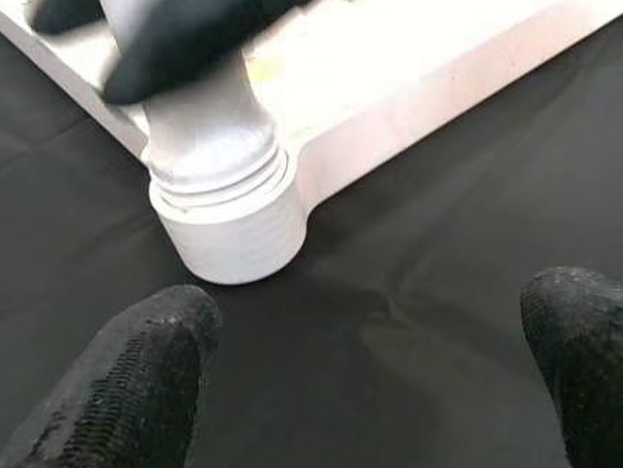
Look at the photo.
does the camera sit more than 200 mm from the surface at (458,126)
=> yes
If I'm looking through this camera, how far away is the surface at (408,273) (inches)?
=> about 8.5 in
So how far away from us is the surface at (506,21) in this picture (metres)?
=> about 0.285 m
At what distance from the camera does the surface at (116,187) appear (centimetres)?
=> about 28.7 cm
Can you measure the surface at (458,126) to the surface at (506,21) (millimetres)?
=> about 59 mm
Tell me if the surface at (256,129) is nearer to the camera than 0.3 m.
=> yes
